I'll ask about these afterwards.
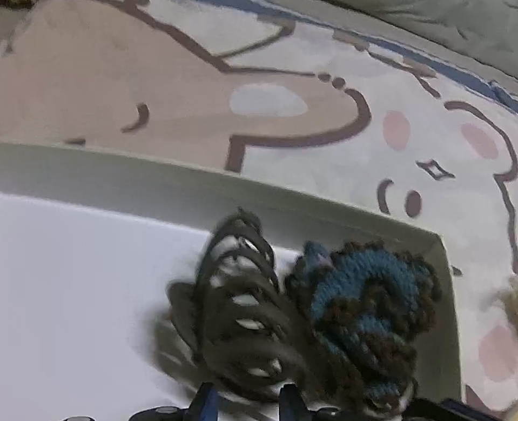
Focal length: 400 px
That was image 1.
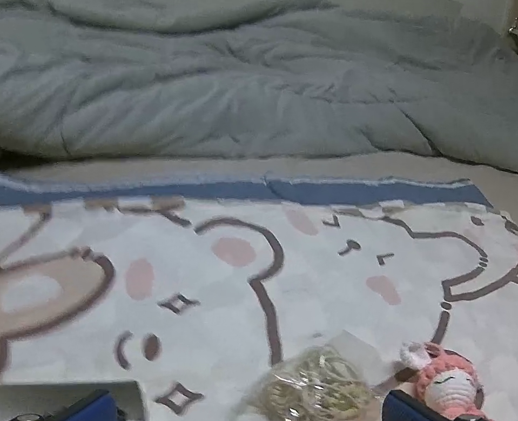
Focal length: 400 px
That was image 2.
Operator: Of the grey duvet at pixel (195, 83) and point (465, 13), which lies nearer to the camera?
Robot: the grey duvet at pixel (195, 83)
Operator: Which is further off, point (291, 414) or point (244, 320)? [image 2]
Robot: point (244, 320)
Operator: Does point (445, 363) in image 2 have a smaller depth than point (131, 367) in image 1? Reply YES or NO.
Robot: NO
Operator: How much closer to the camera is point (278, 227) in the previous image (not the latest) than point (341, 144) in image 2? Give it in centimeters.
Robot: 48.2 centimeters
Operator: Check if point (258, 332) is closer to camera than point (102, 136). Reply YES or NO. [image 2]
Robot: YES
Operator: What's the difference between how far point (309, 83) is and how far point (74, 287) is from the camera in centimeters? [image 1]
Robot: approximately 15.0 centimeters
